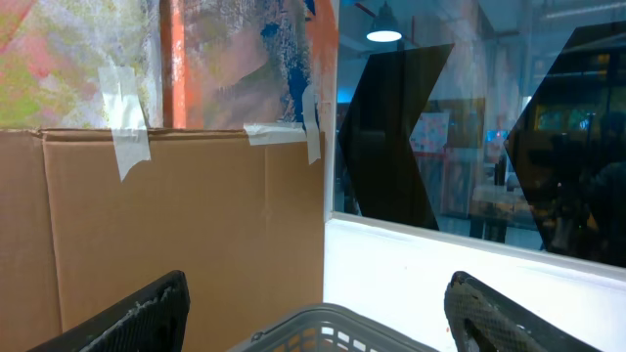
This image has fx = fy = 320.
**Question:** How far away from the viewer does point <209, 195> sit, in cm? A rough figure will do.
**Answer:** 59 centimeters

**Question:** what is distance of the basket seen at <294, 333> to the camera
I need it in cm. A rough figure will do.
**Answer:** 57 centimeters

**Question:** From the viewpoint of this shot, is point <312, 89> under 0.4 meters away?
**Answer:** no

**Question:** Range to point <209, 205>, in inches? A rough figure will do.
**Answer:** 23 inches

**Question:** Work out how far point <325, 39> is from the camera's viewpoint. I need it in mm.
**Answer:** 821 millimeters

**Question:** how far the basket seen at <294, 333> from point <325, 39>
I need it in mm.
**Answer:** 689 millimeters

